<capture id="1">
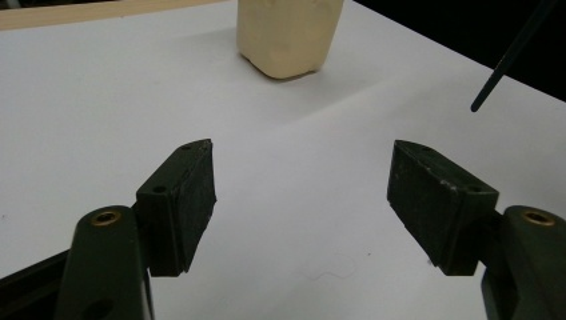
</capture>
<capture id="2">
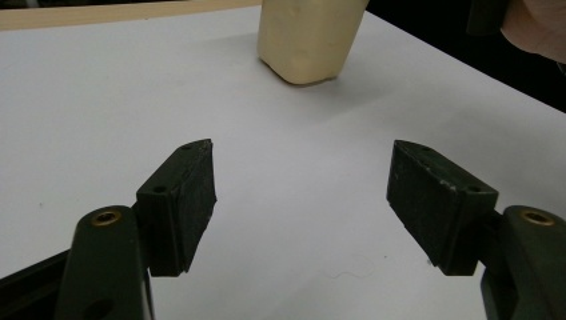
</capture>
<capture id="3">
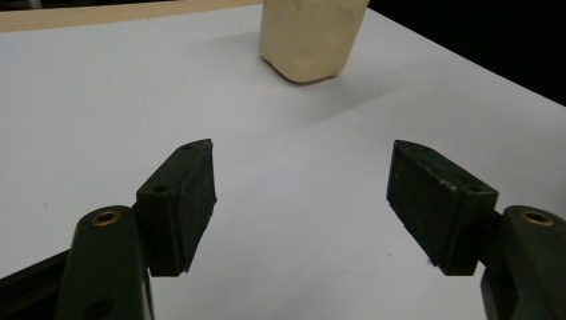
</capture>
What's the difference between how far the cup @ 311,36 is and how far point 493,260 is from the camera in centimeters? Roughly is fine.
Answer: 20
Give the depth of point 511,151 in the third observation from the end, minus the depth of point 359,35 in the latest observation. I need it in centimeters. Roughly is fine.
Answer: -15
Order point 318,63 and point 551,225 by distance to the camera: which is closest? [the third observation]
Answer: point 551,225
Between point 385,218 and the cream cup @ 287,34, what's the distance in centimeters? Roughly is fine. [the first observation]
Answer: 18
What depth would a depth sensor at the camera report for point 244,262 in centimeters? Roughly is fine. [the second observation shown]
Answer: 17
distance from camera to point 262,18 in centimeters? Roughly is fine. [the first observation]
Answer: 26
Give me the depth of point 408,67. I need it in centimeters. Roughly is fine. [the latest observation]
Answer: 40
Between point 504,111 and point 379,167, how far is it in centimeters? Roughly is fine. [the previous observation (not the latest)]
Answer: 25
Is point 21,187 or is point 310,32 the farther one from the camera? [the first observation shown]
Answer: point 310,32
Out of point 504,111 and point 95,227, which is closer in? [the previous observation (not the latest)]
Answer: point 95,227
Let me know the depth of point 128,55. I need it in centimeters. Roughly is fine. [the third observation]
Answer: 29
